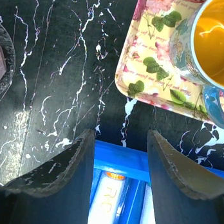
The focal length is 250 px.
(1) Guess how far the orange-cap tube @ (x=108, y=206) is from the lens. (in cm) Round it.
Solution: Roughly 32 centimeters.
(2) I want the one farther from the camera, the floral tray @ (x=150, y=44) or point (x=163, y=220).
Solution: The floral tray @ (x=150, y=44).
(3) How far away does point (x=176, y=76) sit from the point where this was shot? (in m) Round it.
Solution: Roughly 0.32 meters.
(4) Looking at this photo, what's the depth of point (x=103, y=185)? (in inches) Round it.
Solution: Roughly 12 inches.
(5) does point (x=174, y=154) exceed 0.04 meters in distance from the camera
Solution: Yep.
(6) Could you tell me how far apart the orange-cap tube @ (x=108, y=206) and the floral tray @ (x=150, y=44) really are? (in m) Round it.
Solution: Roughly 0.21 meters.
